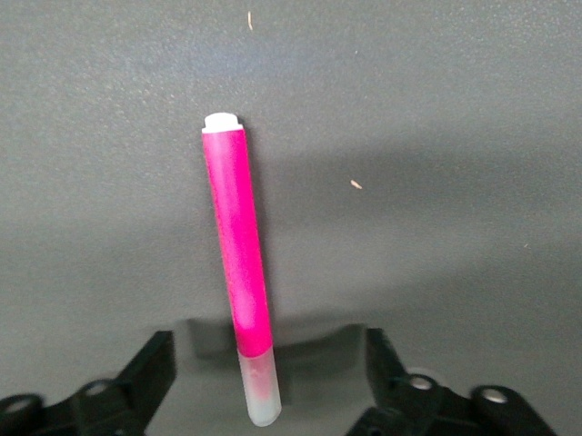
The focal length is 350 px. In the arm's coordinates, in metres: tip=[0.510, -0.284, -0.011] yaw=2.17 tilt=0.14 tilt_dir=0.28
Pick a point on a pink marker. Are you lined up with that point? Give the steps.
Pink marker: pixel (237, 263)
Where the gripper would land: (271, 355)
Gap right in the picture: about -0.010 m
Gap up in the picture: about 0.049 m
Picture right, in the arm's axes = (cos(yaw), sin(yaw)) = (cos(2.17), sin(2.17)) = (-0.564, 0.826)
Picture up, in the arm's axes = (-sin(yaw), cos(yaw)) = (-0.826, -0.564)
Move = gap right * picture right + gap up * picture up = -0.010 * (-0.564, 0.826) + 0.049 * (-0.826, -0.564) = (-0.035, -0.036) m
Target = tip + move = (0.510, -0.284) + (-0.035, -0.036) = (0.475, -0.320) m
Length of the move = sqrt((-0.035)^2 + (-0.036)^2) = 0.050 m
Lined up (within 0.02 m)? 0.050 >= 0.02, so no
